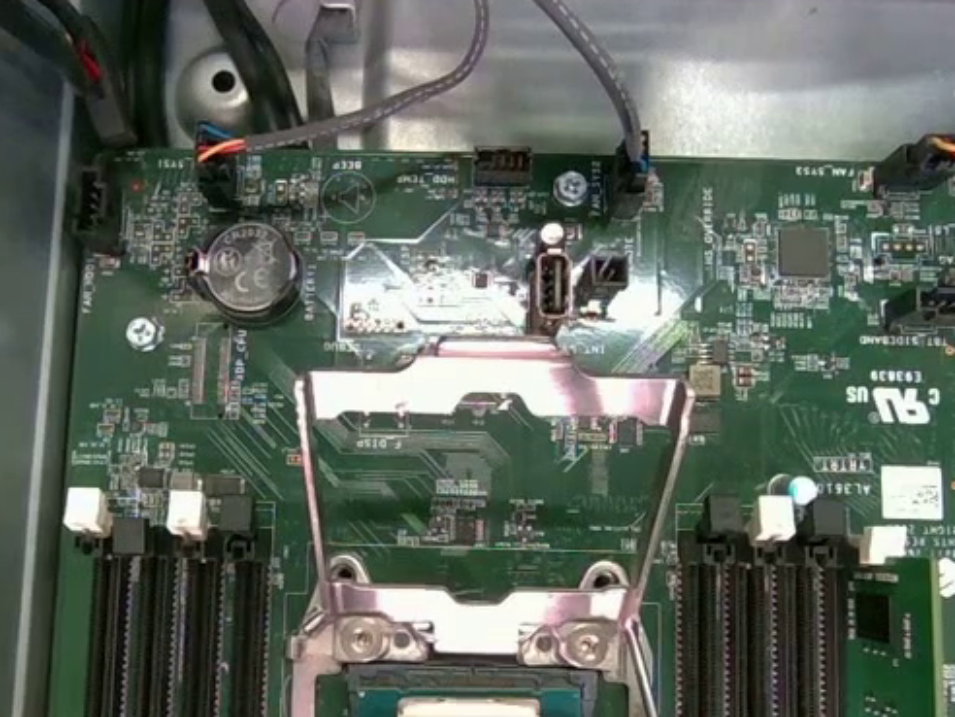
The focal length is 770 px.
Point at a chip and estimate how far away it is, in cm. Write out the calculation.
Pixel: (802, 243)
Opposite edges: (779, 253), (829, 253)
Span in the image = 829 - 779 = 50 px
Physical span ≈ 1.1 cm
Distance from the camera = focal length * physical span / span in the image = 770 * 1.1 / 50 = 16.9 cm
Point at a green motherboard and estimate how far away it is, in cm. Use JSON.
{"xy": [759, 286], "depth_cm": 17.0}
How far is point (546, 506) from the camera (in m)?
0.166
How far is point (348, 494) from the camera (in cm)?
16.7
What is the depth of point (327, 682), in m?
0.161
